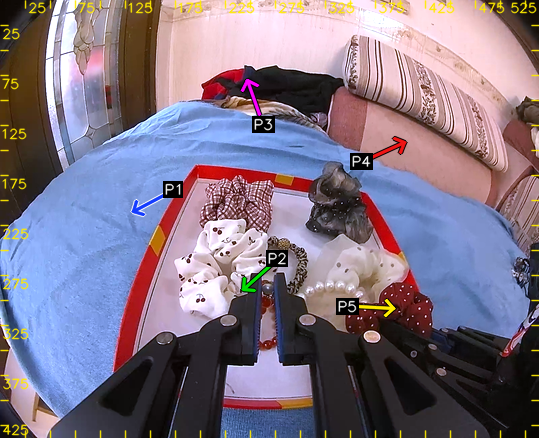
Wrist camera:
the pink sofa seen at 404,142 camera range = 50.5 cm
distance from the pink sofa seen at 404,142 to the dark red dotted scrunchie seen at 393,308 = 60.2 cm
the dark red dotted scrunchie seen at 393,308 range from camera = 12.0 cm
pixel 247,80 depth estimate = 62.2 cm
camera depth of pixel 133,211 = 22.8 cm
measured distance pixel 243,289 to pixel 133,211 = 19.0 cm
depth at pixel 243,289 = 14.4 cm
